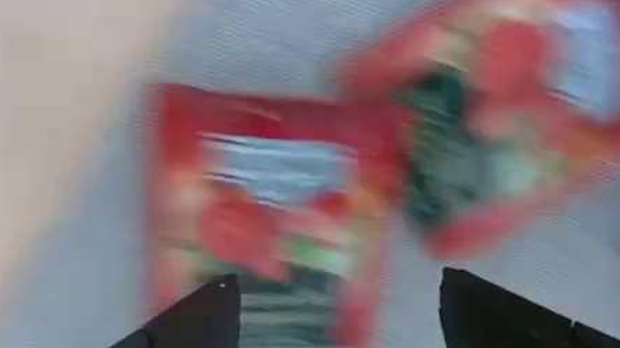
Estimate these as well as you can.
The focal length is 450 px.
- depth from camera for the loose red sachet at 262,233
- 121 millimetres
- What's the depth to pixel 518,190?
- 126 millimetres
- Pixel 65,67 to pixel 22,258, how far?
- 52 millimetres
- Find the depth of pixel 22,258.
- 114 millimetres
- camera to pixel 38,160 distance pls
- 109 millimetres
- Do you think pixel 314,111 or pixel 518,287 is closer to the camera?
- pixel 314,111
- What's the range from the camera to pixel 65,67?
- 105 millimetres
